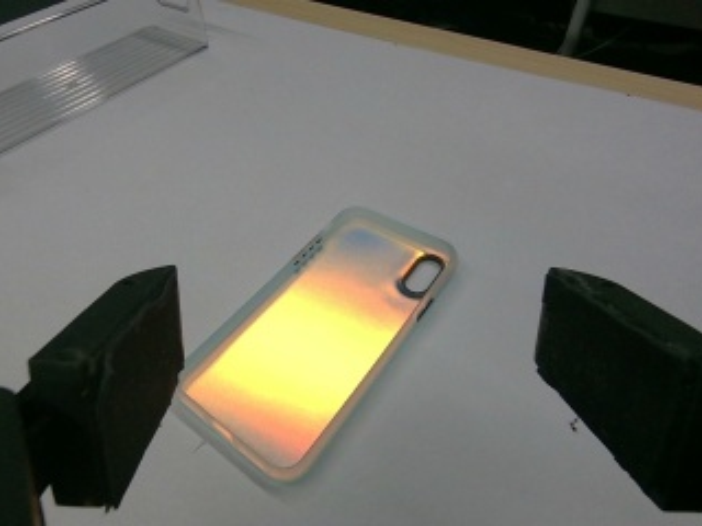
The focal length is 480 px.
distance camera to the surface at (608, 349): 0.079 m.
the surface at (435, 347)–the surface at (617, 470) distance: 0.083 m.
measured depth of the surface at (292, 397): 0.207 m.
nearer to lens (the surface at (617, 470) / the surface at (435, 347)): The surface at (617, 470).
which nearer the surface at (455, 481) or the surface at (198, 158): The surface at (455, 481).
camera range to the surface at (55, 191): 0.305 m.
